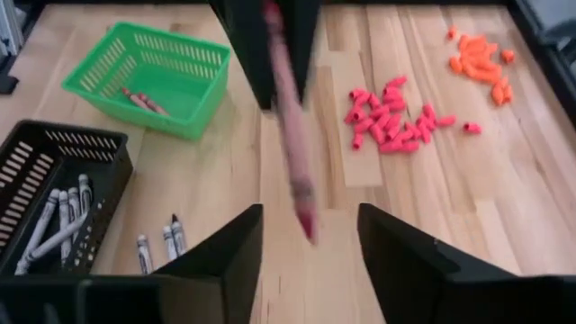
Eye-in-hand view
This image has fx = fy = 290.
Q1. So to get the green tray near 147,59 to the white crayon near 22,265, are we moving it closer to the camera or farther from the camera? Return JSON.
A1. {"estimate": "closer"}

Q2. From the white crayon, which vertical direction in the image leads to the green tray near 147,59? Say up or down. Return JSON.
A2. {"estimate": "up"}

Q3. With the white crayon as reference, answer right or left: where is the green tray near 147,59 in the image? Return JSON.
A3. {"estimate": "right"}

